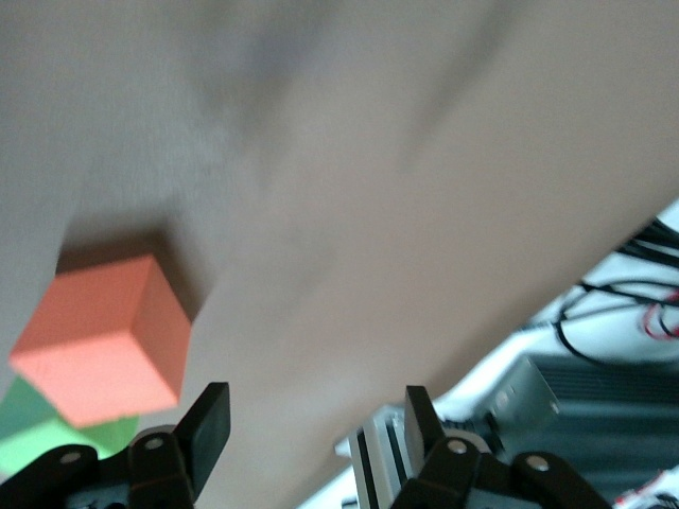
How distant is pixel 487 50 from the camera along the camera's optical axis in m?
0.195

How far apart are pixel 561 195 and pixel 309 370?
0.217m

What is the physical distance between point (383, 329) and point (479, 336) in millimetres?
83

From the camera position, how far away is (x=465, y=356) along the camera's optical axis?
0.341 metres

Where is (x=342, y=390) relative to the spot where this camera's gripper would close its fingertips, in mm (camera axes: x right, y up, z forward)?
(10, -48, 180)

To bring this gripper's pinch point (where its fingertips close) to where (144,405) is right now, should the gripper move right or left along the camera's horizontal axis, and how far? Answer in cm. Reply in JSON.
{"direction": "left", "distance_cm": 9.7}

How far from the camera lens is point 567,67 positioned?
0.206m

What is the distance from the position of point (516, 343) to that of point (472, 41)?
0.866 ft

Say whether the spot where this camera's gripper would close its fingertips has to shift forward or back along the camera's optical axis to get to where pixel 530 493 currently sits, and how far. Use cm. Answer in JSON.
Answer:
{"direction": "back", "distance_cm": 6.9}

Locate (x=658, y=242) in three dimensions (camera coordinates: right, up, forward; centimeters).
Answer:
(22.9, 1.2, 29.5)

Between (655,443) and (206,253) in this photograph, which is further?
(655,443)

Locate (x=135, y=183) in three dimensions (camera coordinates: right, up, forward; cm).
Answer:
(-10.6, 3.8, 20.9)

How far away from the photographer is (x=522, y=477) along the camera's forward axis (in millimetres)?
99

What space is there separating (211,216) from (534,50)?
7.30 inches

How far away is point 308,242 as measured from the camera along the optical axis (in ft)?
0.812

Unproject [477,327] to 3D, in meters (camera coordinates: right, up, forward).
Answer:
(0.105, -0.053, 0.320)

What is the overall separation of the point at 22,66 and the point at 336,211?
15.5 cm

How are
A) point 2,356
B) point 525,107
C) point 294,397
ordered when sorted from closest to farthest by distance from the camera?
point 525,107, point 2,356, point 294,397

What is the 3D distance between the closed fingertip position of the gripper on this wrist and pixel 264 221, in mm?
114

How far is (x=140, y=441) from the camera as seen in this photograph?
0.365 feet

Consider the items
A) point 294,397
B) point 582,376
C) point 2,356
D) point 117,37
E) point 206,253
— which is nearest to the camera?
point 117,37

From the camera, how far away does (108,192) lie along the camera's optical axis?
20.9 cm

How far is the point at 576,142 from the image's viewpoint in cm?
23.3

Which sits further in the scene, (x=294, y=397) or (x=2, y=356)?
(x=294, y=397)

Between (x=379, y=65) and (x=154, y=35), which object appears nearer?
(x=154, y=35)

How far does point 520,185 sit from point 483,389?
0.236 metres

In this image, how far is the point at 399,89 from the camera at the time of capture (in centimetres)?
20.0
